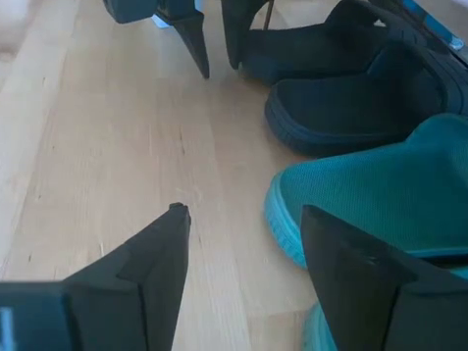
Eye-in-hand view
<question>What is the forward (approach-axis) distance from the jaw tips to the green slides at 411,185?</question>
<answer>About 11.4cm</answer>
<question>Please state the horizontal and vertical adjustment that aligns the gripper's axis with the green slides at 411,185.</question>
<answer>Right: 13.2cm, down: 3.2cm</answer>
